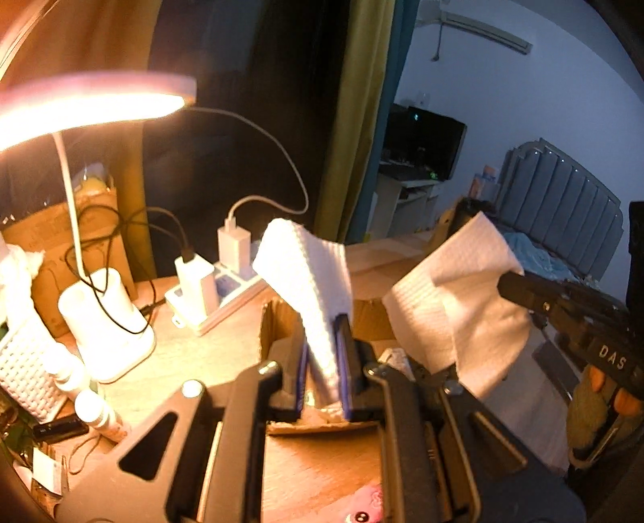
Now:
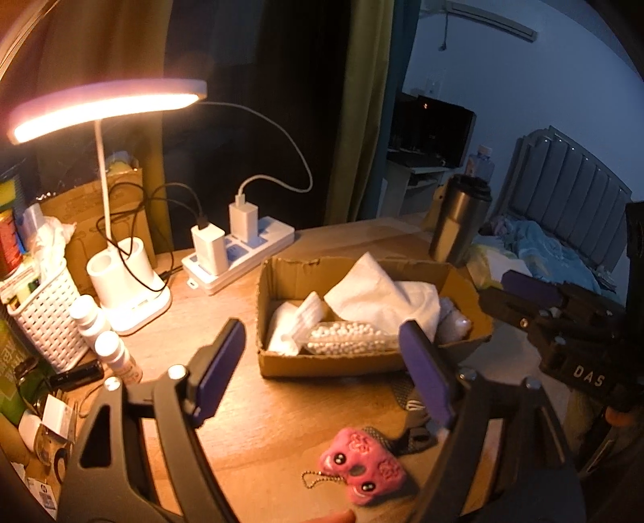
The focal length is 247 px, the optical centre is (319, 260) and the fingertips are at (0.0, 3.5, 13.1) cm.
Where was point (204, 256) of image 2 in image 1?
[191, 293]
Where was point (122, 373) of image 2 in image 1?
[110, 435]
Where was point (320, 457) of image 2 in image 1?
[340, 514]
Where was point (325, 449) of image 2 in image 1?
[344, 507]
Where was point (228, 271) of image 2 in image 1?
[219, 309]
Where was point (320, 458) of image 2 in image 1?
[339, 515]
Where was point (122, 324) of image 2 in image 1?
[102, 370]
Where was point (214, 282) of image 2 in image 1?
[203, 322]
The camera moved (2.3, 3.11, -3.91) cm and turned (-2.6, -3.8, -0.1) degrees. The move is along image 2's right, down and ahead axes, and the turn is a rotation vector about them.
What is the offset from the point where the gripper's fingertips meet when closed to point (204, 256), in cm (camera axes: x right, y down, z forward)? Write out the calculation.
Match in image 1: (191, 293)
Lens distortion: too large to triangulate
Depth by eye ≈ 29.7 cm
Right of the camera ≈ -15.0 cm
Down from the camera ≈ -0.5 cm
Offset = (right, down, depth) − fingertips = (-15.0, -0.5, 29.7) − (0.0, 3.5, 13.1) = (-15.0, -4.0, 16.6) cm
Would the fingertips close on that exact spot? no
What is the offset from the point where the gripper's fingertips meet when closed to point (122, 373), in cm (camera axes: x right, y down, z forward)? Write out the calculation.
Match in image 1: (110, 435)
Lens distortion: too large to triangulate
Depth by eye ≈ 16.8 cm
Right of the camera ≈ -19.7 cm
Down from the camera ≈ 11.4 cm
Offset = (right, down, depth) − fingertips = (-19.7, 11.4, 16.8) − (0.0, 3.5, 13.1) = (-19.7, 7.9, 3.7) cm
Would the fingertips close on that exact spot? no
